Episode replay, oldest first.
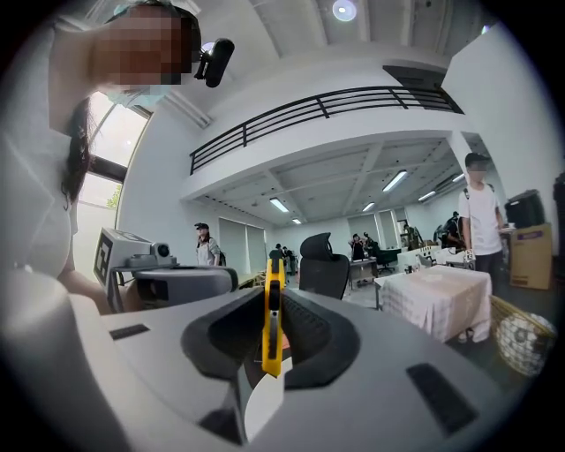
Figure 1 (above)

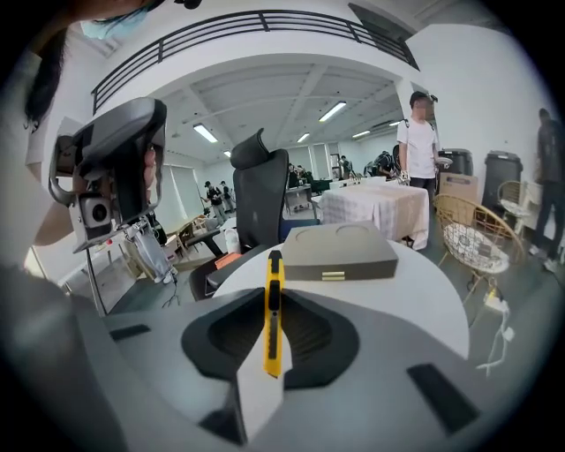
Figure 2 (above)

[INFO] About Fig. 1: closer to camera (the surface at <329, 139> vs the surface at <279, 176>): The surface at <329, 139>.
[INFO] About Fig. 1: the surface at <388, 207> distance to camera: 4.32 m.
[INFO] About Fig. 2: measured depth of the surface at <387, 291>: 0.18 m.
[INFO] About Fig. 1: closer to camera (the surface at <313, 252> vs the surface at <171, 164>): The surface at <313, 252>.
